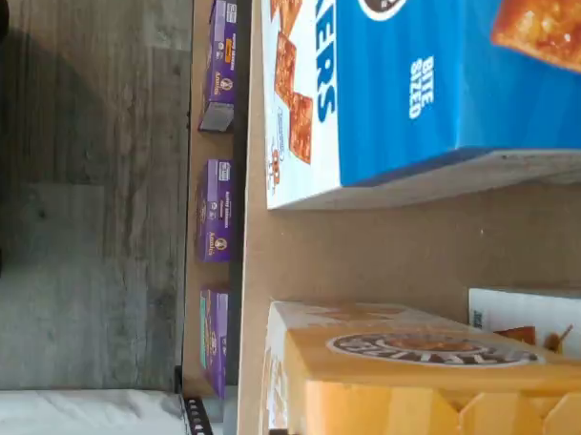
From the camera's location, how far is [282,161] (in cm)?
28.0

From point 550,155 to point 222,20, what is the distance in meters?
0.72

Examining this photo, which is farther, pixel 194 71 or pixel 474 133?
pixel 194 71

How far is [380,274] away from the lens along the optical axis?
1.095ft

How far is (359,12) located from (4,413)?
0.95 m

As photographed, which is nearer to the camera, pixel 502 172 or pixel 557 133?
pixel 557 133

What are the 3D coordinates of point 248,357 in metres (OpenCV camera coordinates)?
(-0.023, 0.077, 0.315)

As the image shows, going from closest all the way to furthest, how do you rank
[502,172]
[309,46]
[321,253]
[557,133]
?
[557,133] → [502,172] → [309,46] → [321,253]

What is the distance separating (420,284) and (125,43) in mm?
857

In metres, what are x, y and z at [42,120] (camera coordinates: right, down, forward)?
(-0.418, -0.163, 0.990)

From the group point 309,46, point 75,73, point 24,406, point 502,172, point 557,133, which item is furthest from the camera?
point 75,73

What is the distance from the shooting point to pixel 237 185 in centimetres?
36.1

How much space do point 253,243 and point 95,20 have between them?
849 millimetres

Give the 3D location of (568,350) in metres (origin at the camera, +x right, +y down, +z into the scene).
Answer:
(0.124, 0.060, 0.256)

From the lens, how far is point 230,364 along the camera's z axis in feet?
1.18

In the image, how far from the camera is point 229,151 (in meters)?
0.99

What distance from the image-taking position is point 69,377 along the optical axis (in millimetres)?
973

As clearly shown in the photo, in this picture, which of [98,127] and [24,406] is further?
[98,127]

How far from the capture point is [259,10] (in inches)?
13.02

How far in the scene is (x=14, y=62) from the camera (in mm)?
987

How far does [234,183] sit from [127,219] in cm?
68.7

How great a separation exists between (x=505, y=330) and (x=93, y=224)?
0.83 meters

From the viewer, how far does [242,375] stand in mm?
314
